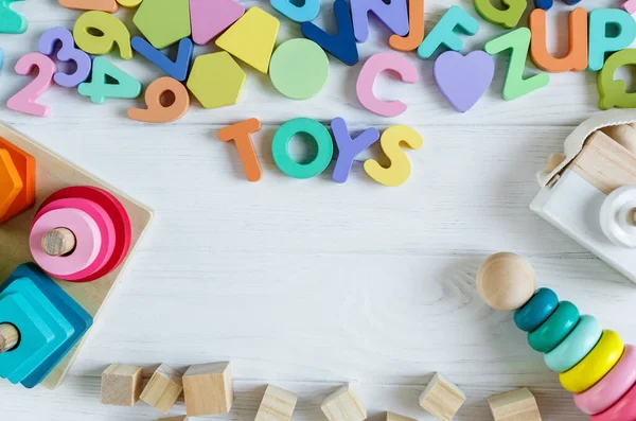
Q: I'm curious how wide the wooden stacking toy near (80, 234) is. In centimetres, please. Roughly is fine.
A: approx. 6 cm
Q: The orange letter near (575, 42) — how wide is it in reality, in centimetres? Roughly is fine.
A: approx. 4 cm
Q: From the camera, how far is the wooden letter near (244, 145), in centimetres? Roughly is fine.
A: approx. 60 cm
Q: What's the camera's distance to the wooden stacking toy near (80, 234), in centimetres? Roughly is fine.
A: approx. 58 cm
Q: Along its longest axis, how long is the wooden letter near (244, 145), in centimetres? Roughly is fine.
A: approx. 4 cm
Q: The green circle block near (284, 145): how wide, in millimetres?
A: approx. 42 mm
